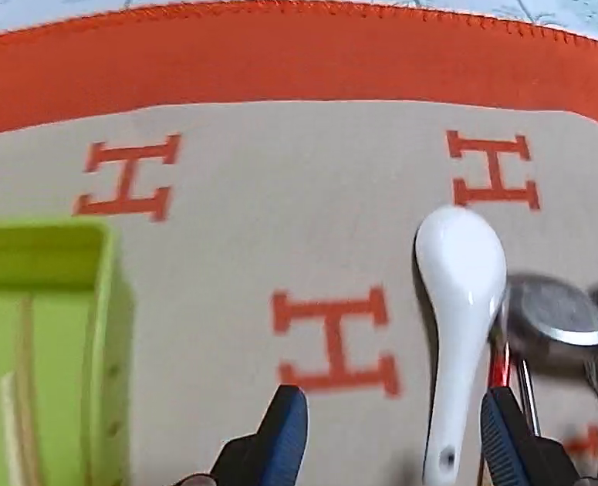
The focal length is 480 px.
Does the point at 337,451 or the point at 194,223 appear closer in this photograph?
the point at 337,451

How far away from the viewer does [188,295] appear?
7.68 inches

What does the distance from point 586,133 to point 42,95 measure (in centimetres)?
31.9

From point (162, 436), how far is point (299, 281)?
0.086m

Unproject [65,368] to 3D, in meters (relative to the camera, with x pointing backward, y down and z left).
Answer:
(-0.178, 0.050, 0.101)

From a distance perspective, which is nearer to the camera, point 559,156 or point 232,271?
point 232,271

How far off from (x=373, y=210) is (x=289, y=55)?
10.4 cm

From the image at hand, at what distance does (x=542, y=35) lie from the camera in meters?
0.272

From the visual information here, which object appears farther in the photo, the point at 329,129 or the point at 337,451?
the point at 329,129

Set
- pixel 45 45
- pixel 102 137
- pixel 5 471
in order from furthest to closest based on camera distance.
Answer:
pixel 45 45, pixel 102 137, pixel 5 471

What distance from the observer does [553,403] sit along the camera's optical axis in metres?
0.177

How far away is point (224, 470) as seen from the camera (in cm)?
8.7

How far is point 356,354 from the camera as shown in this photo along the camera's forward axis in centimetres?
18.6

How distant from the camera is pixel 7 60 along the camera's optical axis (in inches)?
9.61

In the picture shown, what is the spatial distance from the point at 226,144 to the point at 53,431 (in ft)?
0.496

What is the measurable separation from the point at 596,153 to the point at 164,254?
240 mm

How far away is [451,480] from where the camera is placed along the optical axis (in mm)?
166

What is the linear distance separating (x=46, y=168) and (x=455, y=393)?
0.222 m

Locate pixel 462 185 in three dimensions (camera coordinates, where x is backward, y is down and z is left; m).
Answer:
(-0.219, -0.029, -0.079)

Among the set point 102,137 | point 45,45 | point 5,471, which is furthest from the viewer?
point 45,45

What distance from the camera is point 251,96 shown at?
23.7 cm

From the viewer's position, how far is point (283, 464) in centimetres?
9.5

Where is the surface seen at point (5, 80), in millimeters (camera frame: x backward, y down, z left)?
(-239, -101, 185)
